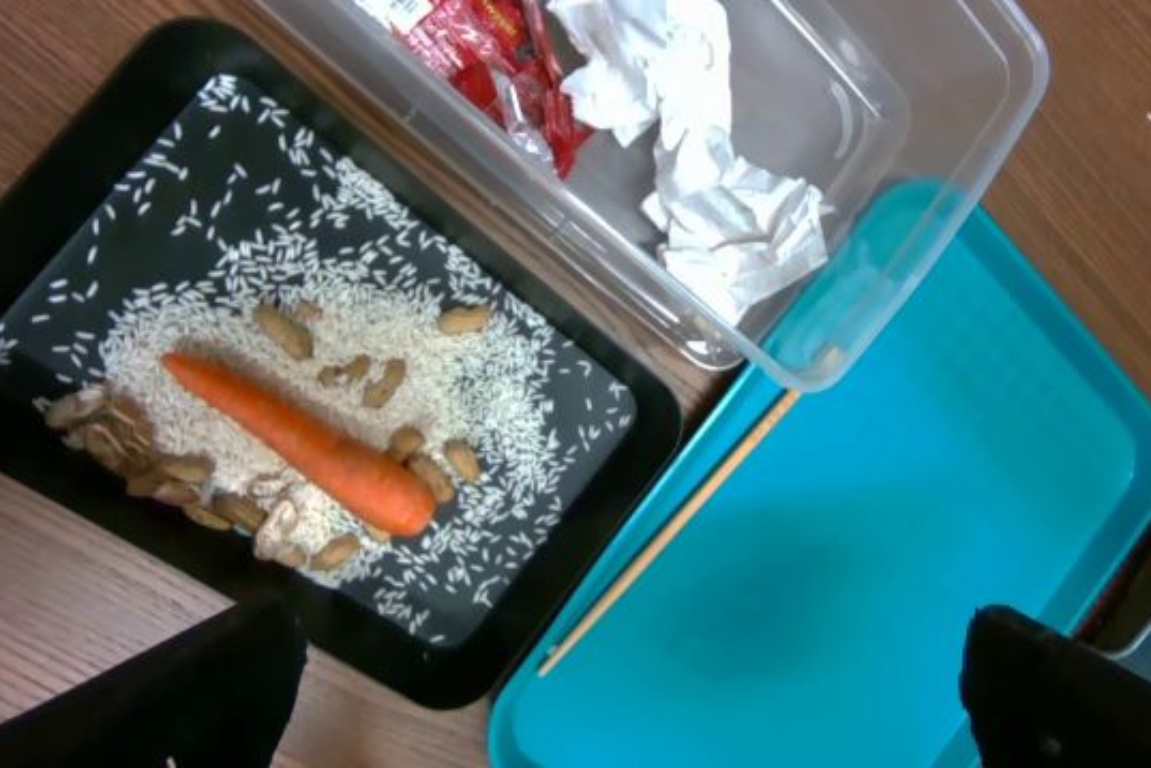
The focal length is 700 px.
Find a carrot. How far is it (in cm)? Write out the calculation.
Location: (367, 481)
Edges: (173, 354), (427, 523)
Size in the image = √((427 - 173)² + (523 - 354)²) = 305 px
Physical size ≈ 12.9 cm
Distance = focal length × physical size / size in the image = 700 × 12.9 / 305 = 29.6 cm
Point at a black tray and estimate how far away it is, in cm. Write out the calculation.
Location: (191, 50)
Edges: (25, 178), (551, 615)
Size in the image = √((551 - 25)² + (615 - 178)²) = 684 px
Physical size ≈ 28.8 cm
Distance = focal length × physical size / size in the image = 700 × 28.8 / 684 = 29.5 cm
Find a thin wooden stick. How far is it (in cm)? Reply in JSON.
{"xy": [611, 599], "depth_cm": 37.4}
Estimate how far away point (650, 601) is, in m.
0.385
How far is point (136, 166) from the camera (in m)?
0.289
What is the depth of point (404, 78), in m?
0.291
